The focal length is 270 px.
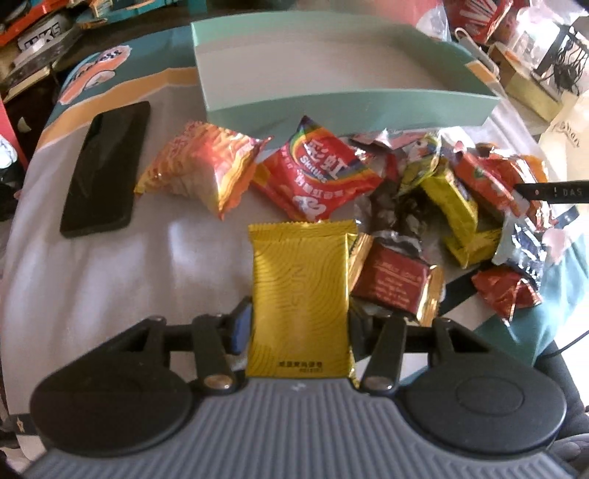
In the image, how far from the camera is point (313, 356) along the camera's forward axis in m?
0.13

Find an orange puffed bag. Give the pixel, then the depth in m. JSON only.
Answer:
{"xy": [202, 165], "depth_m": 0.171}

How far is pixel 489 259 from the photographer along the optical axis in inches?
8.37

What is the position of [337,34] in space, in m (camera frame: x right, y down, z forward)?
(0.068, -0.338, 0.364)

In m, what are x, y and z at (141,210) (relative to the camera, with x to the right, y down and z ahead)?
(-0.130, -0.022, 0.204)

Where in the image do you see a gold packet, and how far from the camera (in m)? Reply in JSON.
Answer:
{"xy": [300, 290], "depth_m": 0.139}

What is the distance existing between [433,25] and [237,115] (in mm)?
545

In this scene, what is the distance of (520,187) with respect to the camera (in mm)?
217

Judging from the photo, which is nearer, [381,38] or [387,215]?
[387,215]

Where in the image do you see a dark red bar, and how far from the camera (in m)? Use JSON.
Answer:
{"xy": [394, 283], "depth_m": 0.182}

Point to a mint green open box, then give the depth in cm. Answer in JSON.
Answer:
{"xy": [353, 107], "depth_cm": 22.9}

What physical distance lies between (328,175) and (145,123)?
0.20 metres

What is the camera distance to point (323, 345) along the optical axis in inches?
5.02

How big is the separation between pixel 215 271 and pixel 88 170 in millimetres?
174

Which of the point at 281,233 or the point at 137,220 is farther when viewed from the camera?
the point at 137,220

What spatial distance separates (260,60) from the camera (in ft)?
1.05

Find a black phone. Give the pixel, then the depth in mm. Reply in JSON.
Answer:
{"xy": [107, 170], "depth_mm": 210}

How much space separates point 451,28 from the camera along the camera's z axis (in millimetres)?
556

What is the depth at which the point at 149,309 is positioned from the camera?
17.1 cm

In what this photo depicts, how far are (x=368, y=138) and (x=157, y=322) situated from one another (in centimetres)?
23.8

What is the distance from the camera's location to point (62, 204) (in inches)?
7.84

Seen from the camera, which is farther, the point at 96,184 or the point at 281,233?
the point at 96,184
